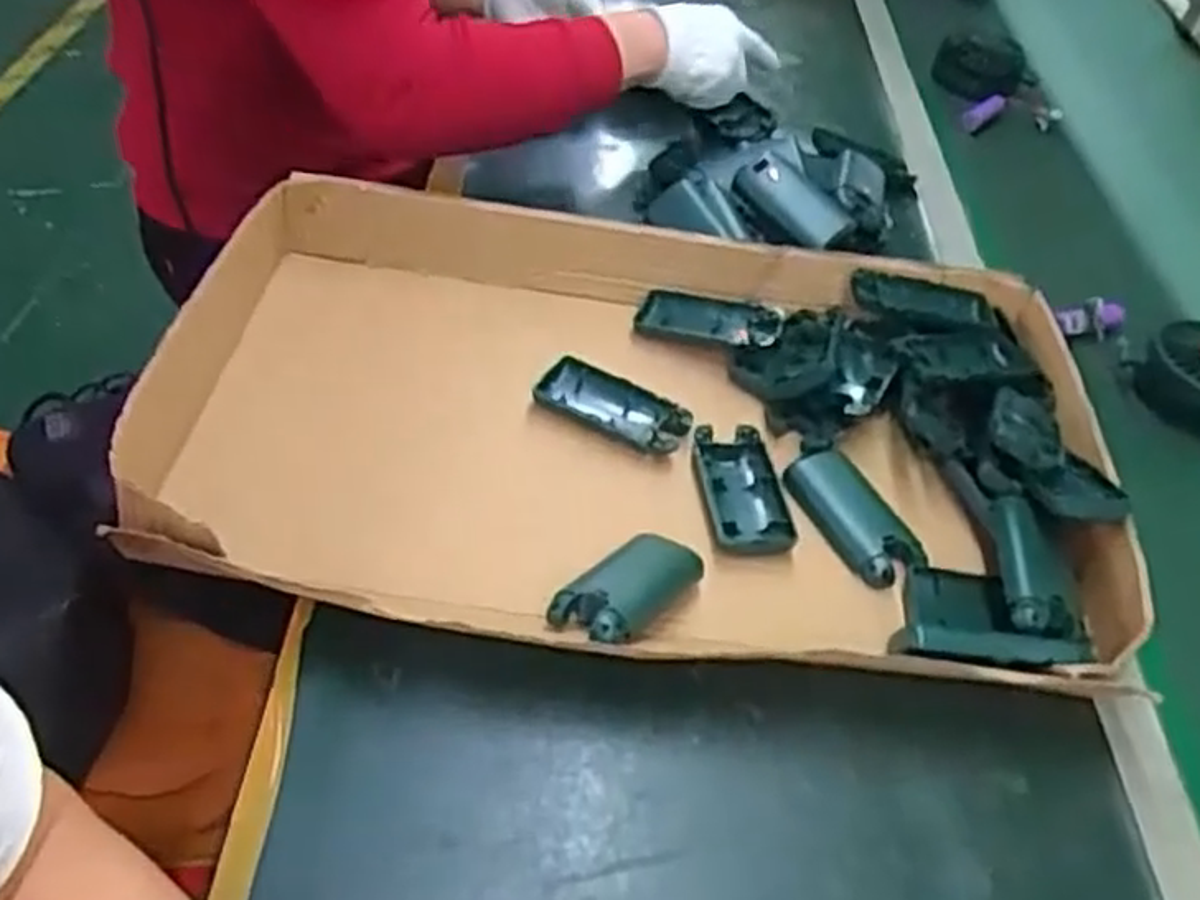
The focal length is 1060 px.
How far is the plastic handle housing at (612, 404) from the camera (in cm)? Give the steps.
Endpoints: (542, 375), (684, 440)
Real span ≈ 9.5 cm
Span in pixels = sqrt((684 - 542)^2 + (440 - 375)^2) = 156 px
Depth = focal length * real span / span in pixels = 1060 * 9.5 / 156 = 64.6 cm
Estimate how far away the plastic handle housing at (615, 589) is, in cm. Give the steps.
Endpoints: (557, 629), (678, 543)
Real span ≈ 7.4 cm
Span in pixels = sqrt((678 - 557)^2 + (629 - 543)^2) = 148 px
Depth = focal length * real span / span in pixels = 1060 * 7.4 / 148 = 53.0 cm
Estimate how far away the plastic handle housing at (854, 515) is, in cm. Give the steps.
Endpoints: (807, 441), (916, 566)
Real span ≈ 9.4 cm
Span in pixels = sqrt((916 - 807)^2 + (566 - 441)^2) = 166 px
Depth = focal length * real span / span in pixels = 1060 * 9.4 / 166 = 60.0 cm
